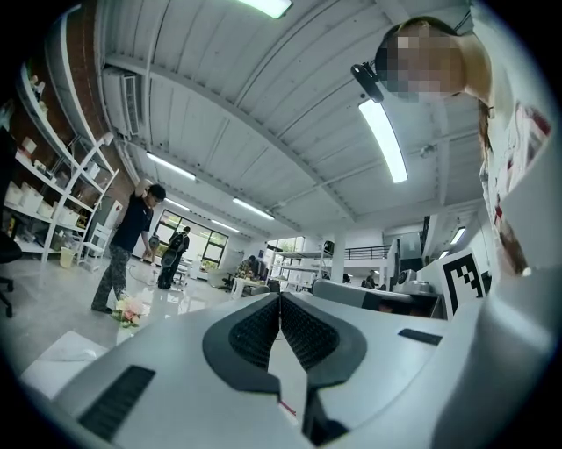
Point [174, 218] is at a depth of 482.4 centimetres.
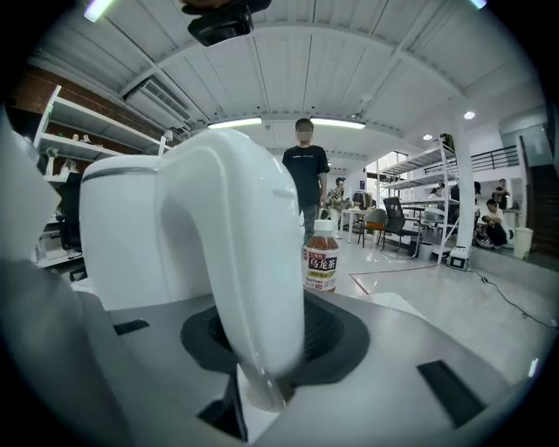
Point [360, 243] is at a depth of 278.3 centimetres.
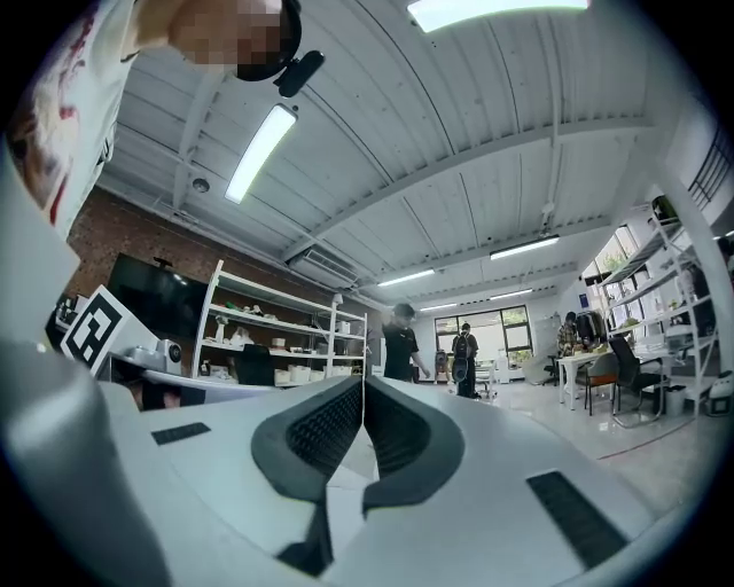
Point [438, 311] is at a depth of 612.3 centimetres.
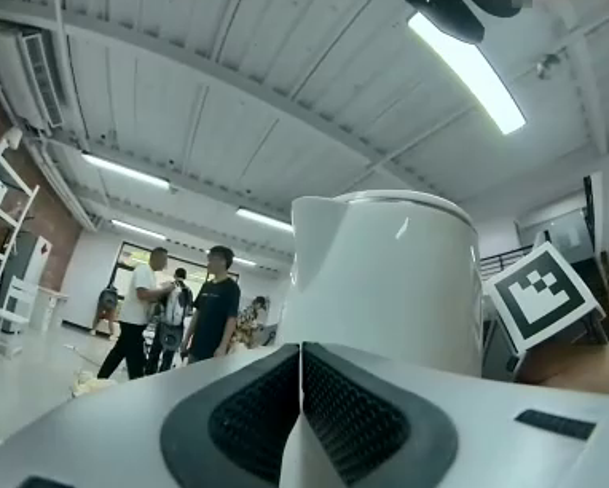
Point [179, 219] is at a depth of 479.1 centimetres.
